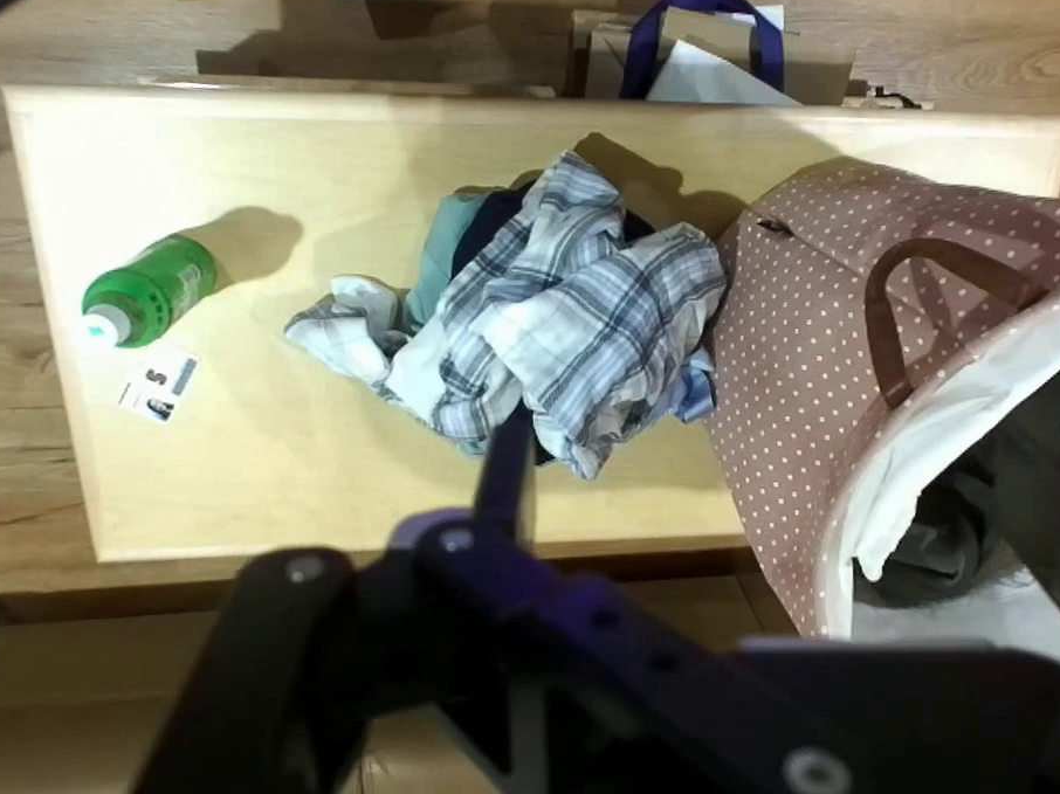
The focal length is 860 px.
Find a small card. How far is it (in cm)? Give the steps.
Location: (155, 388)
Edges: (142, 415), (176, 348)
Apparent size = √((176 - 142)² + (415 - 348)²) = 75 px
Actual size ≈ 8.1 cm
Distance from the camera = focal length × actual size / apparent size = 860 × 8.1 / 75 = 92.9 cm
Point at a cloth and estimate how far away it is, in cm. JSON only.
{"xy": [565, 328], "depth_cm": 73.1}
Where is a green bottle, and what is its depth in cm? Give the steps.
Location: (144, 292)
Edges: (130, 263), (168, 327)
Apparent size = √((168 - 130)² + (327 - 263)²) = 74 px
Actual size ≈ 6.2 cm
Distance from the camera = focal length × actual size / apparent size = 860 × 6.2 / 74 = 72.1 cm
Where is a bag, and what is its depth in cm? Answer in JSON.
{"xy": [924, 292], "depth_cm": 57.5}
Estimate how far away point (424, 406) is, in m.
0.814
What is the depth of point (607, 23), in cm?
110.6
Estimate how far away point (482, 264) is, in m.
0.780
